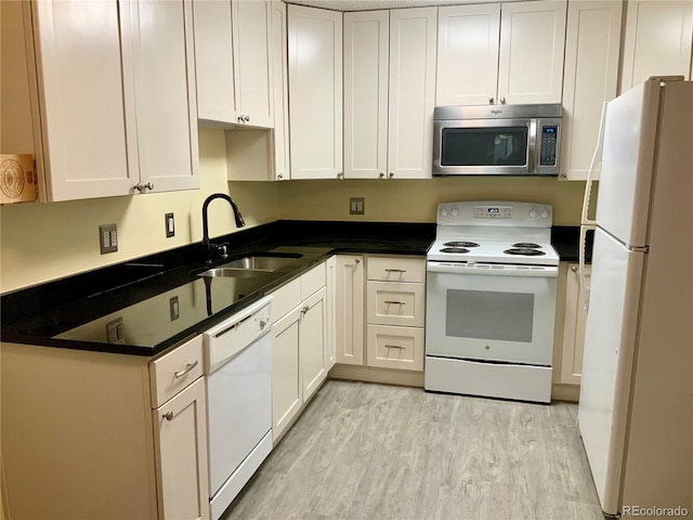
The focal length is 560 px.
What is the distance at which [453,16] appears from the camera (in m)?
3.35

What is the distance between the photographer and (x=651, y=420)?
6.77ft

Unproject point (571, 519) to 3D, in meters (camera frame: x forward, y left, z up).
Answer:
(2.25, -0.91, -1.05)

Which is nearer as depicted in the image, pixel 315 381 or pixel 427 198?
pixel 315 381

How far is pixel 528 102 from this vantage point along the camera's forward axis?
10.9 ft

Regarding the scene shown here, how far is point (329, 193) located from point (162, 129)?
2.05 m

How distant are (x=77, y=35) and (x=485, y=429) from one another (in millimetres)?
2590

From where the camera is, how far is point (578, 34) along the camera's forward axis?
125 inches

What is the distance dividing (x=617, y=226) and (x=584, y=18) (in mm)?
1632

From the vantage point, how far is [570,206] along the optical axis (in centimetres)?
365

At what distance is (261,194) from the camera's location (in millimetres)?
3846

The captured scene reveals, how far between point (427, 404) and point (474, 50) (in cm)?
214

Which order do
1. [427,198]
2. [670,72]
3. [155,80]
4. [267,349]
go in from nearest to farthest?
[155,80], [267,349], [670,72], [427,198]

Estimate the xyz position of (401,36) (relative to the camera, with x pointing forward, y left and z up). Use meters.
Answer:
(3.45, -0.34, 1.39)

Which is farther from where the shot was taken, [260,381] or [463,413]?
[463,413]

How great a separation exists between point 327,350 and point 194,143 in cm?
159

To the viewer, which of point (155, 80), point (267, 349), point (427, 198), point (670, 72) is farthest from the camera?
point (427, 198)

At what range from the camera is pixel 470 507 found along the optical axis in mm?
2332

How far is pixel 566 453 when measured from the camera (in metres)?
2.75

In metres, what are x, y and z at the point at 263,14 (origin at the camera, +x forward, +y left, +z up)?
(2.96, 0.44, 1.30)

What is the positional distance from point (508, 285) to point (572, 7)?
1.63 m

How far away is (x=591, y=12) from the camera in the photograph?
3150 mm

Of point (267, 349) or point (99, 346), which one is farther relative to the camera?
point (267, 349)
